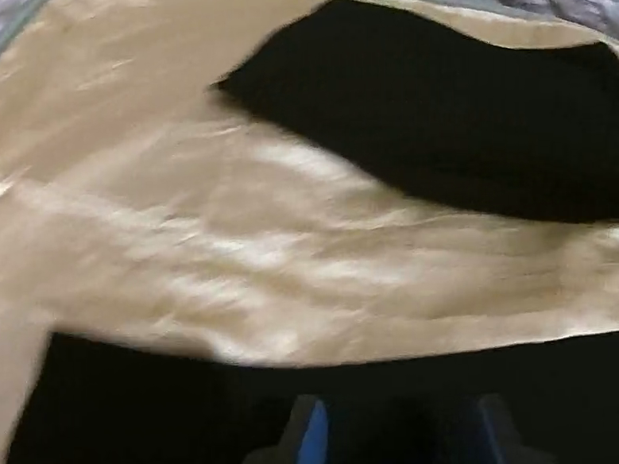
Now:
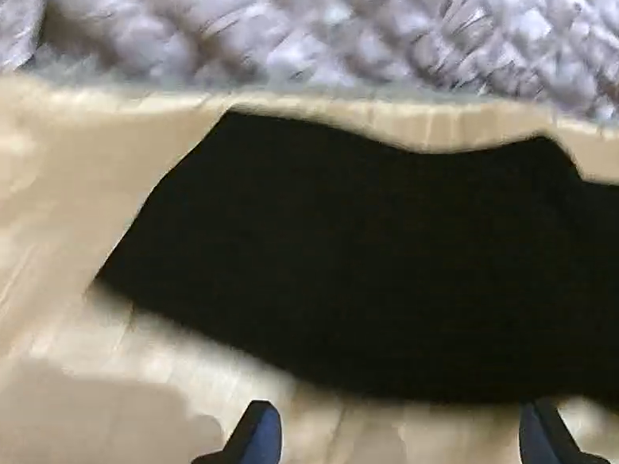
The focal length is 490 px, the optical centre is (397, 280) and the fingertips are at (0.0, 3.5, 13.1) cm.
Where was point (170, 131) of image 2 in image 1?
[278, 5]
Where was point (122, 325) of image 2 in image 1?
[237, 125]
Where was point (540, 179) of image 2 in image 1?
[598, 76]
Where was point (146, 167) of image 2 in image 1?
[256, 27]
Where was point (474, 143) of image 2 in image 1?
[544, 45]
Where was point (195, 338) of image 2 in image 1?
[304, 141]
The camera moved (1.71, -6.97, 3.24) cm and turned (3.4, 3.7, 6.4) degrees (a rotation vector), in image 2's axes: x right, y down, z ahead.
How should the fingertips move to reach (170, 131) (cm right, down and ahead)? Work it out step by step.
Match in image 1: (278, 5)
Lens distortion: too large to triangulate
Depth by eye: about 25.7 cm
Right of the camera: about -13.3 cm
Down from the camera: about -8.8 cm
From the fingertips = (right, down, depth) - fingertips = (-13.3, -8.8, 25.7) - (0.0, 3.5, 13.1) = (-13.3, -12.3, 12.6) cm
If I closed now, would that point be between the fingertips? no
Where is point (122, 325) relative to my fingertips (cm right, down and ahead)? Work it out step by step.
Match in image 1: (237, 125)
Lens distortion: too large to triangulate
Depth by eye: about 18.0 cm
Right of the camera: about -11.4 cm
Down from the camera: about 1.9 cm
From the fingertips = (right, down, depth) - fingertips = (-11.4, 1.9, 18.0) - (0.0, 3.5, 13.1) = (-11.4, -1.6, 4.9) cm
If I closed now, would that point be between the fingertips? no
